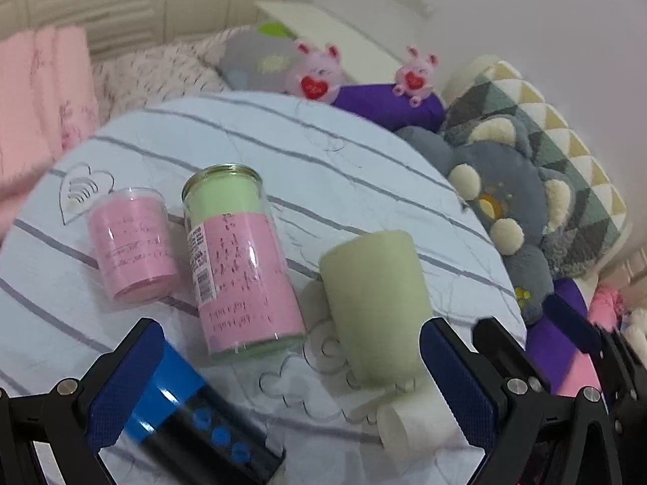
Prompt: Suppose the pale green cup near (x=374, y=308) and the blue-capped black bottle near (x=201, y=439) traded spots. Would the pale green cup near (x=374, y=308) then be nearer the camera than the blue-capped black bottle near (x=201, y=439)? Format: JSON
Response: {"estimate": "yes"}

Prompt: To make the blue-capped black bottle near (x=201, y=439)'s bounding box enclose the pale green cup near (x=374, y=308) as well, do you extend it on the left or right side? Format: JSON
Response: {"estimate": "right"}

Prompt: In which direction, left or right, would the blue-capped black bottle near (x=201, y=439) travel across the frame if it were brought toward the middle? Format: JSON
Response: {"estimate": "right"}

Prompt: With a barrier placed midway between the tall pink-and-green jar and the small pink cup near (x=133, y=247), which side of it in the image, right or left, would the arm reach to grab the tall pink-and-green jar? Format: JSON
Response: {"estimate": "right"}

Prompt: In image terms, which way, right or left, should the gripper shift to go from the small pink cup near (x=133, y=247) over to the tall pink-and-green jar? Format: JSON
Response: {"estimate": "right"}

